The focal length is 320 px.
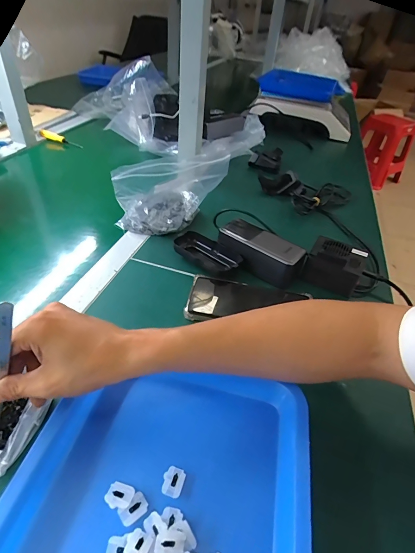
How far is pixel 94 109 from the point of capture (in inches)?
40.74

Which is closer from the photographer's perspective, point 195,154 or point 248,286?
point 248,286

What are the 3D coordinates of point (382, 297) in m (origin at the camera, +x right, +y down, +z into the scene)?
(0.262, 0.031, 0.478)

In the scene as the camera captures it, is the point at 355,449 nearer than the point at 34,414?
No

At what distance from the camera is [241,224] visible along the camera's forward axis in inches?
20.48

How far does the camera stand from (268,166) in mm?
832

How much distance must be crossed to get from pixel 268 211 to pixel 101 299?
377mm

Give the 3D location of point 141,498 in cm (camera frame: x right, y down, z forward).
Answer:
(-5.3, 17.8, 25.7)

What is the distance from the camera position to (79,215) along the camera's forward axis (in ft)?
3.281

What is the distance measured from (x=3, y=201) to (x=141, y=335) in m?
0.851

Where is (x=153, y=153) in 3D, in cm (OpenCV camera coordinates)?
(-15.0, -34.3, 89.4)

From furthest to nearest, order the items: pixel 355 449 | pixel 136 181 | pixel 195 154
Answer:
pixel 195 154
pixel 136 181
pixel 355 449

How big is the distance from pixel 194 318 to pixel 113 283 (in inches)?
5.15

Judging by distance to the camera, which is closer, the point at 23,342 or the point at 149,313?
the point at 23,342

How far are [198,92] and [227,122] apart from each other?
0.512 metres

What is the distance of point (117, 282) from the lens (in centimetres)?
45.5

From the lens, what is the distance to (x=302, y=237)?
60.0cm

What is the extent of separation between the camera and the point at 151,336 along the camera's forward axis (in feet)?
0.873

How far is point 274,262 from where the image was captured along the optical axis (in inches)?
17.82

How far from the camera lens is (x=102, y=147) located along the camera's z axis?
0.898 m

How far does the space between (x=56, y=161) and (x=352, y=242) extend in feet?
2.632

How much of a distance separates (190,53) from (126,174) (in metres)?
0.324

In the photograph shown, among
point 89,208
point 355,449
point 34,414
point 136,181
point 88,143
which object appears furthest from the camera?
point 89,208
